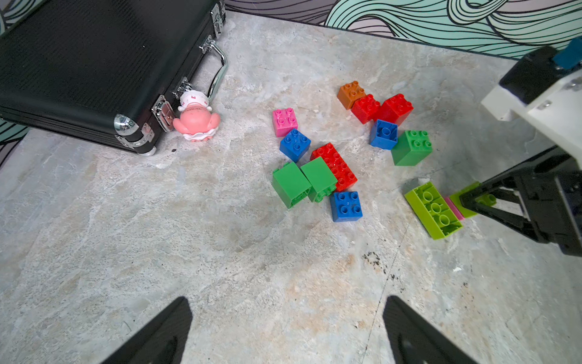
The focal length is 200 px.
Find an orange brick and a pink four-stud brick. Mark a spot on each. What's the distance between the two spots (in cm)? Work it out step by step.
Orange brick: pixel (350, 94), depth ≈ 32.4 cm
Pink four-stud brick: pixel (283, 116), depth ≈ 29.8 cm
Difference across the image ≈ 11.4 cm
Depth difference = 32.4 - 29.8 = 2.6 cm
Distance = √(difference across the image² + depth difference²) = √(11.4² + 2.6²) = 11.7 cm
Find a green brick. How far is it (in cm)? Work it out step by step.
Location: (439, 220)
Opposite edges: (420, 220), (446, 202)
Apparent size = √((446 - 420)² + (220 - 202)²) = 32 px
Physical size ≈ 4.0 cm
Depth = focal length · physical size / apparent size = 200 · 4.0 / 32 = 25.0 cm
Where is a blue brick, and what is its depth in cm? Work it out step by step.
Location: (346, 209)
Opposite edges: (331, 208), (360, 204)
Apparent size = √((360 - 331)² + (208 - 204)²) = 29 px
Physical size ≈ 3.5 cm
Depth = focal length · physical size / apparent size = 200 · 3.5 / 29 = 24.1 cm
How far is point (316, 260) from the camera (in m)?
0.244
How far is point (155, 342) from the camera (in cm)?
6.9
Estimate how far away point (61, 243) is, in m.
0.228
